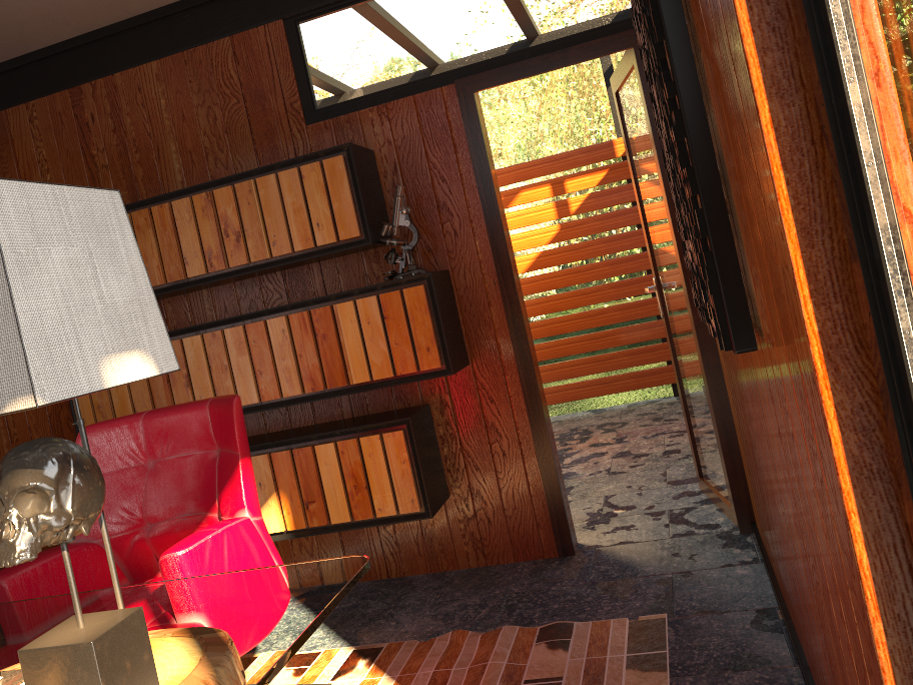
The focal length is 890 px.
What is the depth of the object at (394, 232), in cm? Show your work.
Edges: (398, 185), (413, 275)
True size ≈ 35.3 cm
Apparent size = sqrt((413 - 398)^2 + (275 - 185)^2) = 91 px
Depth = focal length * true size / apparent size = 890 * 35.3 / 91 = 345.2 cm
